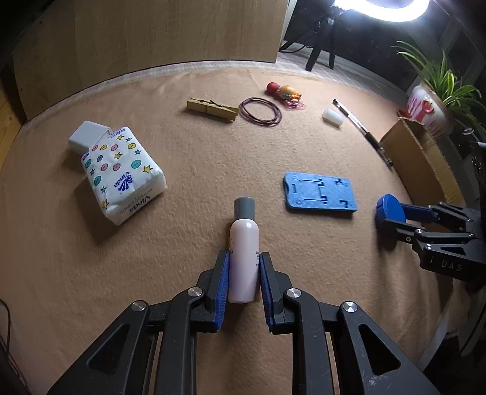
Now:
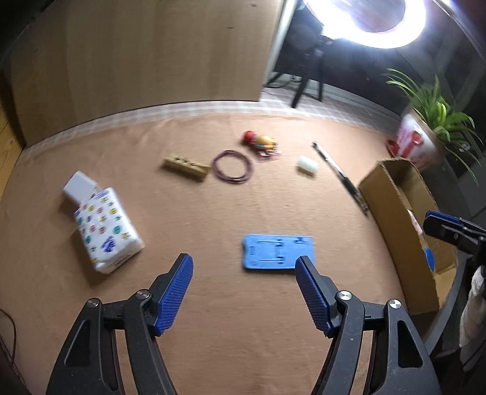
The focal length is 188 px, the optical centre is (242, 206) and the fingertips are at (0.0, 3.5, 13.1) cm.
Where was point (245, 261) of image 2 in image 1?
[289, 200]
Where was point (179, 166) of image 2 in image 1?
[205, 107]
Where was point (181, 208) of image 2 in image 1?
[210, 147]
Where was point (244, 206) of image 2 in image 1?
[278, 146]
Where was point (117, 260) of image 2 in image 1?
[133, 203]
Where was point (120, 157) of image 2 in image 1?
[134, 107]
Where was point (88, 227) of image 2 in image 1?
[99, 166]
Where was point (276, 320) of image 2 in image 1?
[326, 268]
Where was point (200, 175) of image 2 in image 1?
[228, 116]
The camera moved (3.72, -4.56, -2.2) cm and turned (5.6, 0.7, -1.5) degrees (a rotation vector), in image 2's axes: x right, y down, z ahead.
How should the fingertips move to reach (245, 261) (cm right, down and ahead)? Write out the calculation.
Match in image 1: (289, 200)
Lens distortion: small
Corrected for the turn = (289, 200) rotated by (-5.6, -0.7, 1.5) degrees = (287, 220)
Shift in x = 287 - 245 = 42 px
Pixels from centre = 287 - 242 = 45 px
Depth = (focal length × move right - pixels from centre × move ahead) / shift = (188 × 3.72 - 45 × (-2.2)) / 42 = (699.36 - (-99)) / 42 = 798.36 / 42 = 19.0 cm
Right of the camera = (x - centre x) × depth / focal length = (245 - 242) × 19.0 / 188 = 0.3 cm
Down from the camera = (y - centre y) × depth / focal length = (261 - 206) × 19.0 / 188 = 5.6 cm
Offset = (right, down, depth) - fingertips = (0.3, 5.6, 19.0) - (0.0, 3.5, 13.1) = (0.3, 2.1, 5.9) cm
Between the fingers? no
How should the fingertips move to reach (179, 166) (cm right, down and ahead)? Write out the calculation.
Match in image 1: (205, 107)
Lens distortion: too large to triangulate
Depth by eye ≈ 22.6 cm
Right of the camera ≈ -8.0 cm
Down from the camera ≈ -5.1 cm
Offset = (right, down, depth) - fingertips = (-8.0, -5.1, 22.6) - (0.0, 3.5, 13.1) = (-8.0, -8.6, 9.5) cm
Between the fingers? no
